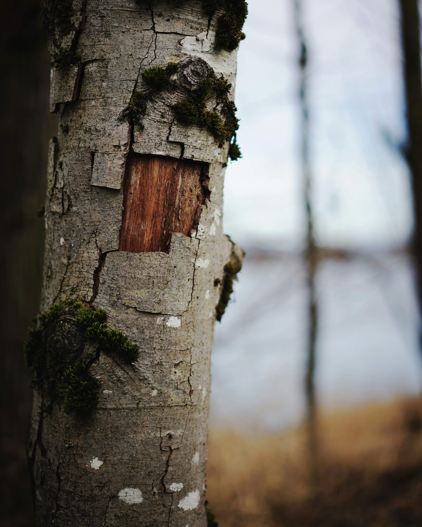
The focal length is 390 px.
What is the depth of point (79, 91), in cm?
46.7
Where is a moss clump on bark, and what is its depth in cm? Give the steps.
Position in the image: (71, 352)
Edge pixels: (47, 413), (90, 307)
Size in pixels = √((90 − 47)² + (413 − 307)²) = 114 px
True size ≈ 13.0 cm
Distance from the camera = focal length × true size ÷ size in pixels = 390 × 13.0 ÷ 114 = 44.5 cm
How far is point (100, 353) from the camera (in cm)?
44.1
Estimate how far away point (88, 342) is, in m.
0.443
